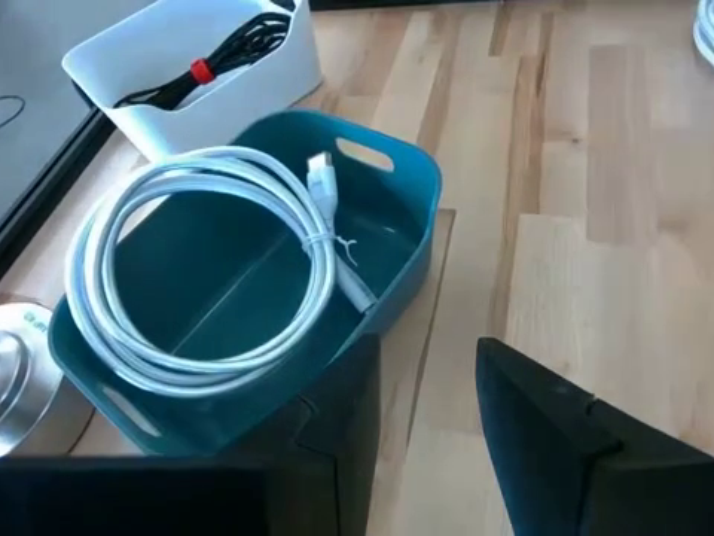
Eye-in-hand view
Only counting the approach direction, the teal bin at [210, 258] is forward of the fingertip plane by 8.2 inches.
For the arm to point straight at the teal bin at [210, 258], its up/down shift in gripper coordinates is 1.8 inches down.
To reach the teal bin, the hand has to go left.
